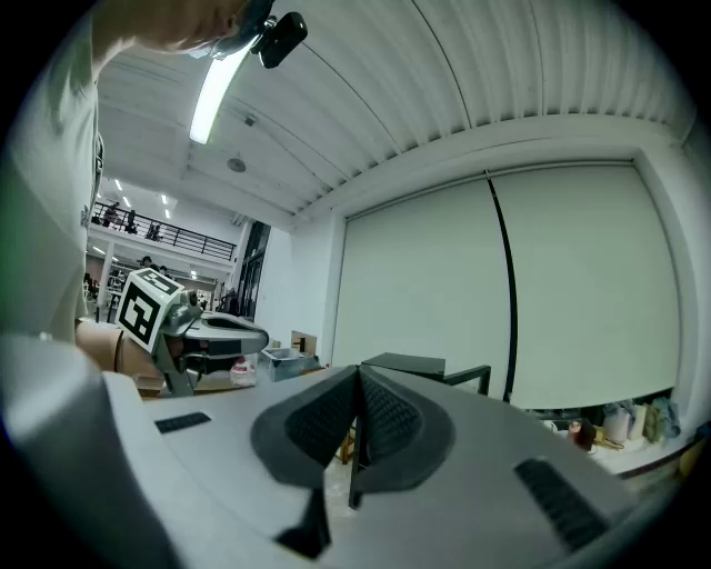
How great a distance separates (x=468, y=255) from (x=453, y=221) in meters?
0.360

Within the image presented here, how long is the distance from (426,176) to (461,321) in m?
1.414

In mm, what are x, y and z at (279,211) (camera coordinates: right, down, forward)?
(-1406, -1313, 2716)

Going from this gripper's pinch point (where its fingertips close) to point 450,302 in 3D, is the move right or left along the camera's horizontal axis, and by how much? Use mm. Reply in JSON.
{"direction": "right", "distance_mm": 784}

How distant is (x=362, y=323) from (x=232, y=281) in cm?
662.4

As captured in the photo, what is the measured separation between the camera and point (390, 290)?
1.690m

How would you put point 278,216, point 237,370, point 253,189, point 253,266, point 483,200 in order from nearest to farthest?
point 483,200 → point 237,370 → point 253,189 → point 278,216 → point 253,266

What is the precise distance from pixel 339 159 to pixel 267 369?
8.123 feet

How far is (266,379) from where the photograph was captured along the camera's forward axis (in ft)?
5.018

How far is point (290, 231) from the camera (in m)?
2.927

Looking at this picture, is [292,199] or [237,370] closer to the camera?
[237,370]

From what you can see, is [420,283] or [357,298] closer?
[420,283]

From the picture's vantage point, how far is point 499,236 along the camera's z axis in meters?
1.121

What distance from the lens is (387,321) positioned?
1648mm

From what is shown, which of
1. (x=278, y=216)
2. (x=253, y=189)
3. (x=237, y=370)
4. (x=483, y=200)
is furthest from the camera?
(x=278, y=216)

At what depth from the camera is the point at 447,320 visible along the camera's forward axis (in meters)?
1.293

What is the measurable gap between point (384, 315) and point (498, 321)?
1012 millimetres

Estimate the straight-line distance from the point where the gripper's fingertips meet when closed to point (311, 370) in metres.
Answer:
1.851

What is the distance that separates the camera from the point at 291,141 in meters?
1.419

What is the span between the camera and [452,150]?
4.002 feet

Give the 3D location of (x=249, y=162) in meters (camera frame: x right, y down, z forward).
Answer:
(-1.380, -1.556, 1.640)

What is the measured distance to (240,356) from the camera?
18.0 cm

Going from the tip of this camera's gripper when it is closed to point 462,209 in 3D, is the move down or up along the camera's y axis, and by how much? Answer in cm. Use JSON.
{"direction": "up", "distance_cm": 76.3}

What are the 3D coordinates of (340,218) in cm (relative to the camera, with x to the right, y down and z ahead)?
(-24.7, -94.6, 228.9)

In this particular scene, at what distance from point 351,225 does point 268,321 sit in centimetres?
232.2

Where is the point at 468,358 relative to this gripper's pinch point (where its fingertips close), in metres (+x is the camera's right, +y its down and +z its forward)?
(0.875, 0.526, 1.017)

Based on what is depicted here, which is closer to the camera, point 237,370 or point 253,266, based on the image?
point 237,370
